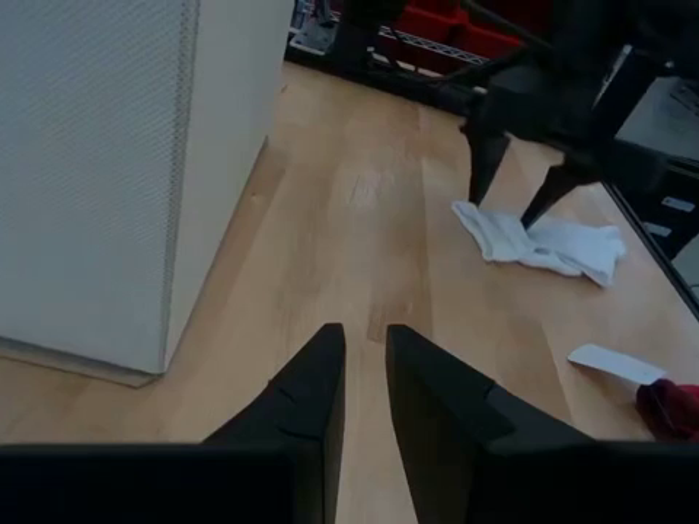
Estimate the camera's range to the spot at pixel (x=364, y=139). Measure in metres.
I'd estimate 0.500 m.

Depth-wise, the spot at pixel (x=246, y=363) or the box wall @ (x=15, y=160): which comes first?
The closer one is the box wall @ (x=15, y=160).

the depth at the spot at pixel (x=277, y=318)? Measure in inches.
Its depth is about 10.7 in.

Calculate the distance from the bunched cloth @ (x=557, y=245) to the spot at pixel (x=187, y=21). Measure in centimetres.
~38.4 cm

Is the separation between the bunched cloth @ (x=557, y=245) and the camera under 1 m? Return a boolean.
True

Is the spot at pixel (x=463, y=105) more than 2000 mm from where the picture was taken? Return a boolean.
False

